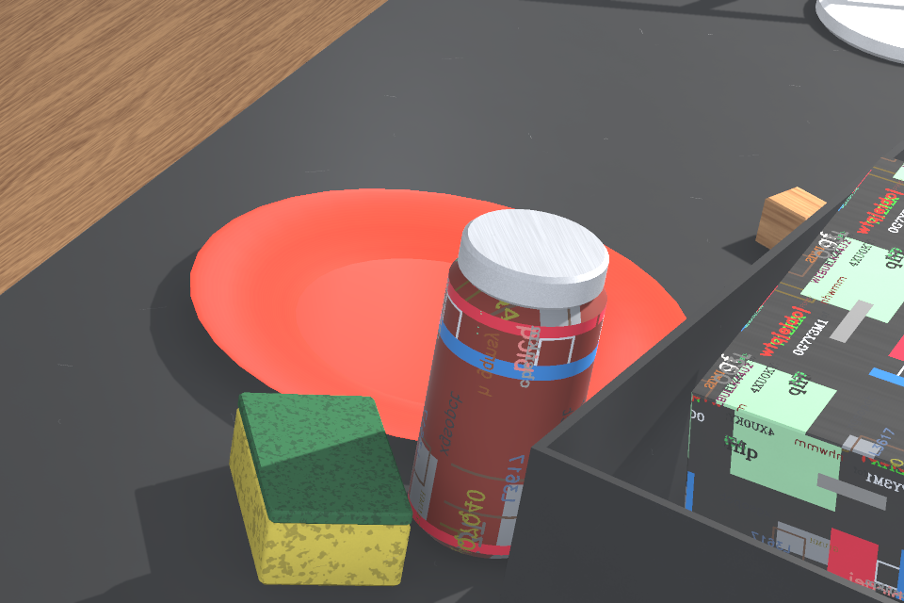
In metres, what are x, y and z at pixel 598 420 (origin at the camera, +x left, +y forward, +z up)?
(-0.056, 1.144, -0.045)

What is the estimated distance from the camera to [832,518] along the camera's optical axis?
3.719 ft

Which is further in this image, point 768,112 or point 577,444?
point 768,112

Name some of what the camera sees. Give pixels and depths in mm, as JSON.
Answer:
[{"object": "jar", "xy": [504, 370], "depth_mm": 1200}]

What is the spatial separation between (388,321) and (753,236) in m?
0.241

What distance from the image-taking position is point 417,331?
4.592ft

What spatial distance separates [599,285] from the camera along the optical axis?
1202 millimetres

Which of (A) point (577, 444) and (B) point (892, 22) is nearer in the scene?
(A) point (577, 444)

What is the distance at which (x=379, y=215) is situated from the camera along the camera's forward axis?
1.478 meters

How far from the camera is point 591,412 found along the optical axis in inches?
44.63

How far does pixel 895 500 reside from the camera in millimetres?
1112

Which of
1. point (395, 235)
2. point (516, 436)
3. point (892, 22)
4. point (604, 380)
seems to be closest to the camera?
point (516, 436)

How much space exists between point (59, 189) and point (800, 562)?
1844mm

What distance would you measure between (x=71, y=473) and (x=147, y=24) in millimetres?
1968

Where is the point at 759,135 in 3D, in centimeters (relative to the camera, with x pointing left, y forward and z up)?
(-17.0, 166.1, 9.2)

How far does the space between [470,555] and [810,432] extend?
19.1 cm

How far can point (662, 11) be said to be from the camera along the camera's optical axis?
1791 mm

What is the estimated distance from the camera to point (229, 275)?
139.9cm
